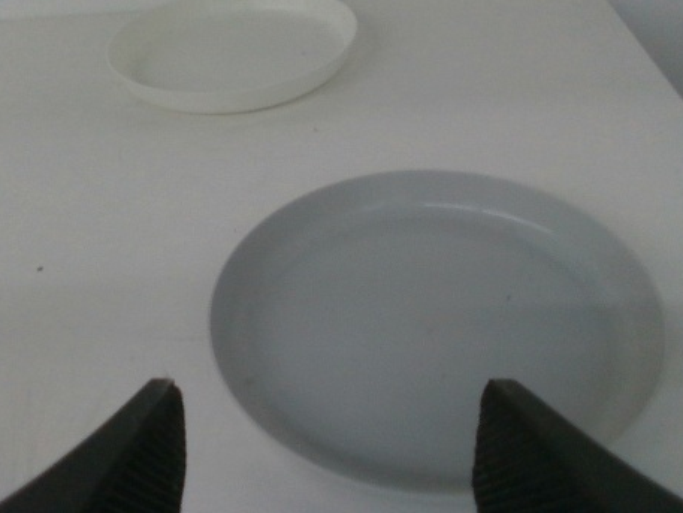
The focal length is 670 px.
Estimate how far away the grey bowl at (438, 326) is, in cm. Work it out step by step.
Actual size ≈ 18.1 cm
Opposite edges: (211, 331), (662, 331)
Size in the image = 662 - 211 = 451 px
Distance = focal length × actual size / size in the image = 670 × 18.1 / 451 = 26.9 cm
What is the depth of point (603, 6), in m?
0.526
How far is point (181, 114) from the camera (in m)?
0.461
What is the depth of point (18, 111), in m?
0.483
